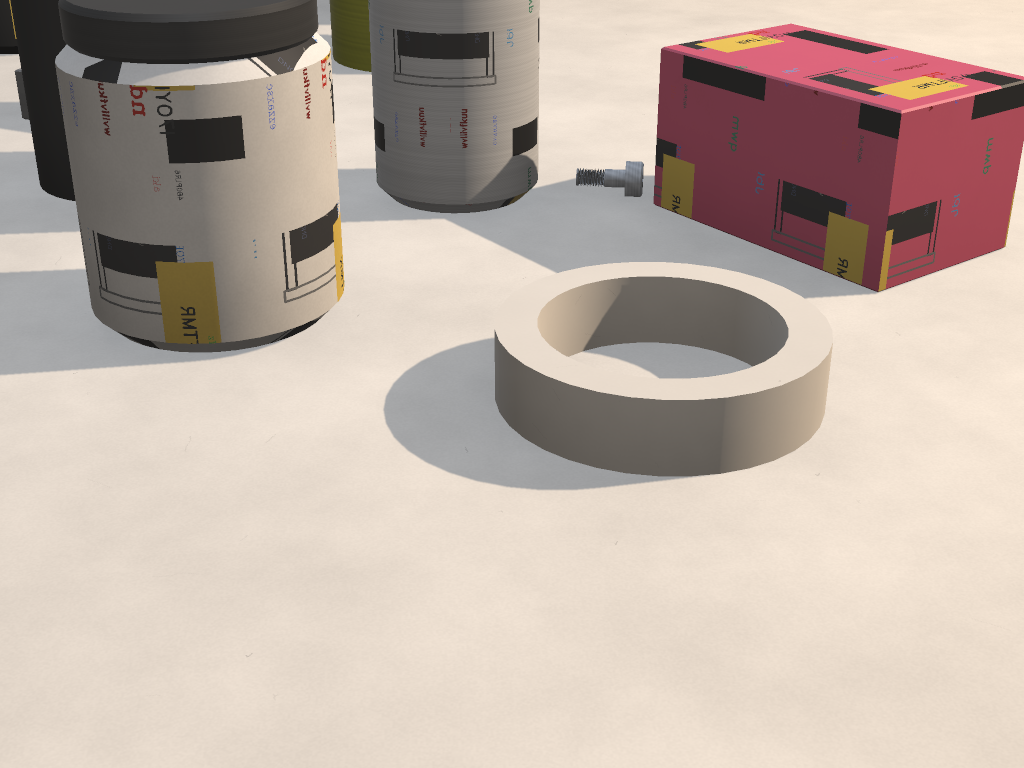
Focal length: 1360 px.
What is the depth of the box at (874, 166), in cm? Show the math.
Actual size ≈ 14.4 cm
Edge pixels: (658, 117), (1013, 198)
Size in pixels = sqrt((1013 - 658)^2 + (198 - 117)^2) = 364 px
Depth = focal length * actual size / size in pixels = 1360 * 14.4 / 364 = 53.8 cm
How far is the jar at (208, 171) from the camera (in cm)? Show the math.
Actual size ≈ 8.5 cm
Edge pixels: (73, 180), (336, 164)
Size in pixels = sqrt((336 - 73)^2 + (180 - 164)^2) = 263 px
Depth = focal length * actual size / size in pixels = 1360 * 8.5 / 263 = 44.0 cm
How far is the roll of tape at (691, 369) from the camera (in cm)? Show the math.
Actual size ≈ 9.7 cm
Edge pixels: (495, 369), (829, 369)
Size in pixels = 829 - 495 = 334 px
Depth = focal length * actual size / size in pixels = 1360 * 9.7 / 334 = 39.5 cm
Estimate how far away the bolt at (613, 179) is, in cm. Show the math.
Actual size ≈ 2.9 cm
Edge pixels: (576, 179), (642, 179)
Size in pixels = 642 - 576 = 66 px
Depth = focal length * actual size / size in pixels = 1360 * 2.9 / 66 = 59.8 cm
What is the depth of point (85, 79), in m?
0.41
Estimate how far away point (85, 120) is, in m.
0.42
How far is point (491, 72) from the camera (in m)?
0.55
